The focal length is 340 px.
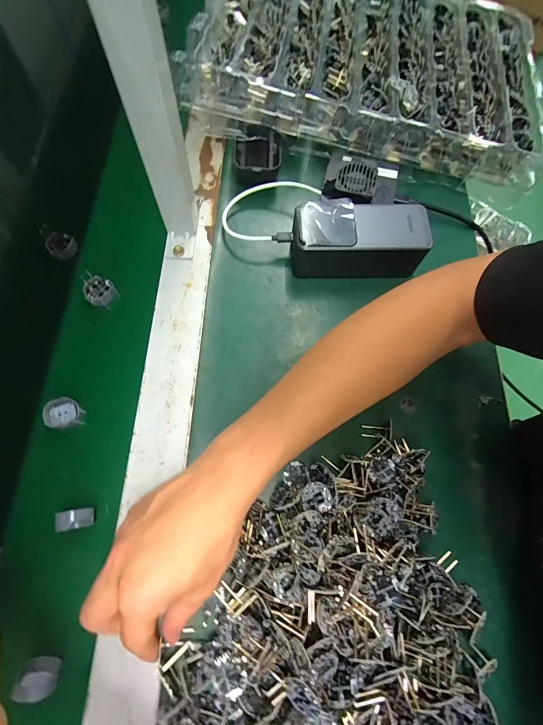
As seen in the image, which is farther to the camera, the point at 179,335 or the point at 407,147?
the point at 407,147

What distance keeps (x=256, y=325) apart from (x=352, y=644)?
0.850 ft

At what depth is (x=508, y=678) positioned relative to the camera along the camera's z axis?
253 millimetres

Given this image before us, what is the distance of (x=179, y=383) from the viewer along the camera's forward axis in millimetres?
320

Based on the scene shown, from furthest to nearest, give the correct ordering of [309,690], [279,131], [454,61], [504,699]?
[454,61], [279,131], [504,699], [309,690]

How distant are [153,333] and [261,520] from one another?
19.9cm

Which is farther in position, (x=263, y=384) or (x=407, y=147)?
(x=407, y=147)

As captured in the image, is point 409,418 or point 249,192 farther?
point 249,192

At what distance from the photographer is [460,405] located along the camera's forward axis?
0.320m

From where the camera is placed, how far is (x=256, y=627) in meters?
0.241

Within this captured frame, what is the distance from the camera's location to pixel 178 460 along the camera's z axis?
0.976ft

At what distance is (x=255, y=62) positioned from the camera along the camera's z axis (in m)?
0.362

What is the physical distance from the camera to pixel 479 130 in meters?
0.372

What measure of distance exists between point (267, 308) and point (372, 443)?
164 mm

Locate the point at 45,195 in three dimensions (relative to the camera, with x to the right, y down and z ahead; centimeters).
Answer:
(-52.2, -38.7, 79.2)

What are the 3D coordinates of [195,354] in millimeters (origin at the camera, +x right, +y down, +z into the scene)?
(-73, -8, 330)

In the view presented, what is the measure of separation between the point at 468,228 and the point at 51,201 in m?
0.879

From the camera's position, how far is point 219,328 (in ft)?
1.097

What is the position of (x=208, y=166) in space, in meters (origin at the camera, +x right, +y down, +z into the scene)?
(-0.074, -0.231, 0.403)

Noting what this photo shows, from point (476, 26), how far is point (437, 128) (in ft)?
0.628

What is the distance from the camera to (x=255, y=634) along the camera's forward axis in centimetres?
23.8

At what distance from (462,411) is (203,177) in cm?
37.3

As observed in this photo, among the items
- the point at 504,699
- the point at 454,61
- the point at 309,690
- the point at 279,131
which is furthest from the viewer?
the point at 454,61
